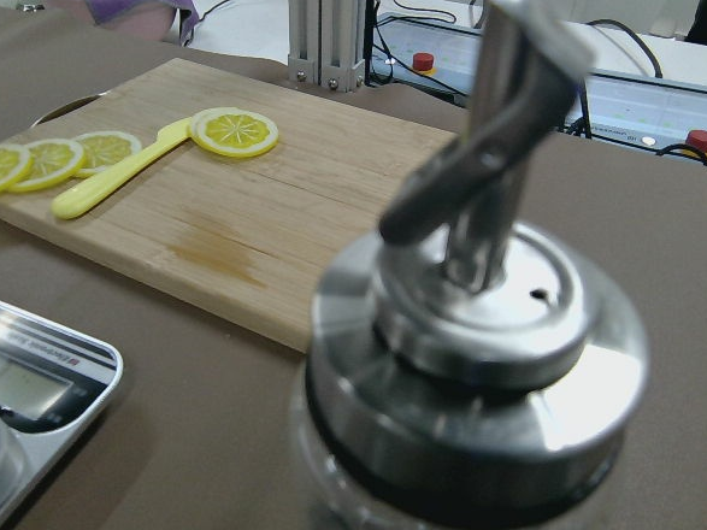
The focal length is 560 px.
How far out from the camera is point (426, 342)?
77mm

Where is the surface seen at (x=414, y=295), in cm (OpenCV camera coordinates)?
(0.9, 0.4, 8.1)

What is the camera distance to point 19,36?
58.2 cm

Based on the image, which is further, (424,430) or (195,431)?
(195,431)

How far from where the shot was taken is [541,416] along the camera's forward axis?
0.248ft

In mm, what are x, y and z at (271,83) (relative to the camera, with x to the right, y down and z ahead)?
(-77, -170, 519)

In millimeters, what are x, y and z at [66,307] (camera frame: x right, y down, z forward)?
(-155, 23, 303)

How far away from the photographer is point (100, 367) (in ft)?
0.816

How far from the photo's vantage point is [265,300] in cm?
29.2

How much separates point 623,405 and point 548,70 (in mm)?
48

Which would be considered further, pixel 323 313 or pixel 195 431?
pixel 195 431

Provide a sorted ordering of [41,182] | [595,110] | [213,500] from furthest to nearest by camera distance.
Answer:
1. [595,110]
2. [41,182]
3. [213,500]

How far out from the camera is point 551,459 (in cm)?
7.3

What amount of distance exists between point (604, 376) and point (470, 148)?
1.54 inches

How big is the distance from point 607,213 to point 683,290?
79 millimetres

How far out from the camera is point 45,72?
51.6 cm

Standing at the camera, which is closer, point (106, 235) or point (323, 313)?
point (323, 313)

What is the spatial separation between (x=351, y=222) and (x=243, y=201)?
71mm

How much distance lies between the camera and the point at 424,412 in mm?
76

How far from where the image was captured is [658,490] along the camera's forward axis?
0.781ft

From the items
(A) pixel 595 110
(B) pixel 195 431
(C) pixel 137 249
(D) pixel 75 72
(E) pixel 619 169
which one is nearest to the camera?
(B) pixel 195 431

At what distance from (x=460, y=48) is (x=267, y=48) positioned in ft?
1.002

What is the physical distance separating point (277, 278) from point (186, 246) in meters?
0.060
